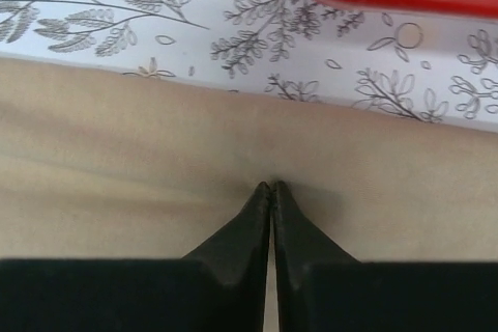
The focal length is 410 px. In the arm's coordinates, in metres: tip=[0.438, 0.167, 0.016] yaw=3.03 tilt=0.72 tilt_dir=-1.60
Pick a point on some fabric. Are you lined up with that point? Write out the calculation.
Fabric: at (71, 163)
Going straight down, the gripper lands at: (272, 189)
Offset right in the picture ≈ -0.078 m
Offset up in the picture ≈ 0.009 m
Picture right, in the arm's axes = (cos(yaw), sin(yaw)) = (cos(3.03), sin(3.03)) = (-0.994, 0.111)
Picture up, in the arm's axes = (-sin(yaw), cos(yaw)) = (-0.111, -0.994)
Move = offset right × picture right + offset up × picture up = -0.078 × (-0.994, 0.111) + 0.009 × (-0.111, -0.994) = (0.077, -0.018) m
New position = tip + move = (0.438, 0.167) + (0.077, -0.018) = (0.515, 0.149) m
Distance to move = √(0.077² + (-0.018)²) = 0.079 m
Lined up (within 0.02 m)? 0.079 ≥ 0.02, so no
